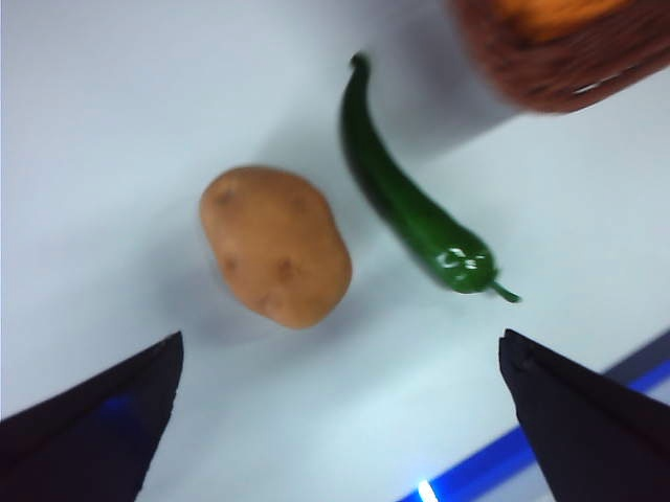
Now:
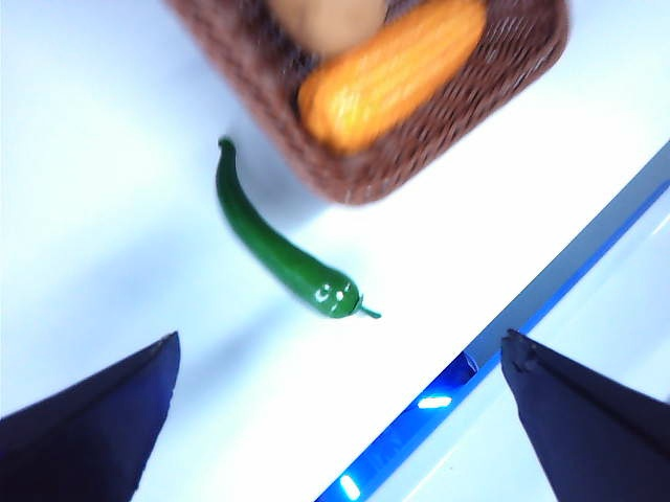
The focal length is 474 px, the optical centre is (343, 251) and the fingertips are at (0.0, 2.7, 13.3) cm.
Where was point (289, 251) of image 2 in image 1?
[415, 200]
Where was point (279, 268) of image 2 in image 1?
[400, 218]
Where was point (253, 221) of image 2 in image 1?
[378, 158]
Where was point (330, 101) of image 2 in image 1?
out of view
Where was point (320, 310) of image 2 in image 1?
[443, 278]
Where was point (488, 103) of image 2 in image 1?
out of view
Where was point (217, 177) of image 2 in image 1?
[345, 97]
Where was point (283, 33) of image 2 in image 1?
out of view
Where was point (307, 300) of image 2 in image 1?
[428, 264]
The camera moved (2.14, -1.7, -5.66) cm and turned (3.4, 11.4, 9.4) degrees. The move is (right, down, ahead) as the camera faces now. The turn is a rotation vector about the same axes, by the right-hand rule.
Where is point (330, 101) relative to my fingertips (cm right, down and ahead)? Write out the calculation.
Match in image 1: out of view, so can't triangulate
Depth by eye ≈ 25.0 cm
Right of the camera = (x - centre x) · depth / focal length = (330 - 343) · 25.0 / 474 = -0.7 cm
Down from the camera = (y - centre y) · depth / focal length = (101 - 251) · 25.0 / 474 = -7.9 cm
Offset = (right, down, depth) - fingertips = (-0.7, -7.9, 25.0) - (0.0, 2.7, 13.3) = (-0.7, -10.6, 11.7) cm
Is that point where the fingertips would close? no
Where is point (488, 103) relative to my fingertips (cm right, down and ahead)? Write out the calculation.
Match in image 1: out of view, so can't triangulate
Depth by eye ≈ 28.1 cm
Right of the camera = (x - centre x) · depth / focal length = (488 - 343) · 28.1 / 474 = 8.6 cm
Down from the camera = (y - centre y) · depth / focal length = (103 - 251) · 28.1 / 474 = -8.8 cm
Offset = (right, down, depth) - fingertips = (8.6, -8.8, 28.1) - (0.0, 2.7, 13.3) = (8.6, -11.5, 14.8) cm
Is that point where the fingertips would close? no
